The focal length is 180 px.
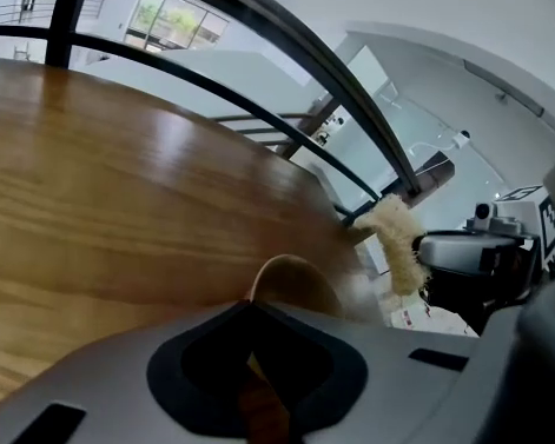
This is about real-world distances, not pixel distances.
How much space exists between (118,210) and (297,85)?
2.224 metres

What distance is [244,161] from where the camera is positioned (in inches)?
12.35

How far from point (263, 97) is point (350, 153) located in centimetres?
273.1

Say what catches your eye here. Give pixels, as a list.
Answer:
- bowl (295, 283)

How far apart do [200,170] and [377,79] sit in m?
4.219

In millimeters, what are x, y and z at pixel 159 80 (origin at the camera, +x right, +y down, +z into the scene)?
(-1053, -1330, 1132)

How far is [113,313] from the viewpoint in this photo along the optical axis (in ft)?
0.278

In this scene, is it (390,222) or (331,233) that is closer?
(390,222)

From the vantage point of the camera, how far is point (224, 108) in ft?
5.198

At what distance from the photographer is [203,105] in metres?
1.487

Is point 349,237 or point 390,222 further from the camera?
point 349,237

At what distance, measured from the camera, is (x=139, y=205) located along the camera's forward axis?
14.0 cm

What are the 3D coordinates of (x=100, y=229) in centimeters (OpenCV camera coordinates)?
(-14.4, 0.8, 10.4)

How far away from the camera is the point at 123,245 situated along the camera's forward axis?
0.113 meters

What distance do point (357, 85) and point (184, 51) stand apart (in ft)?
5.655

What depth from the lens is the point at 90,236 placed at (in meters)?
0.095

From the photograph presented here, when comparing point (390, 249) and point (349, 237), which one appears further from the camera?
point (349, 237)

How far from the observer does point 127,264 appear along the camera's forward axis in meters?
0.109
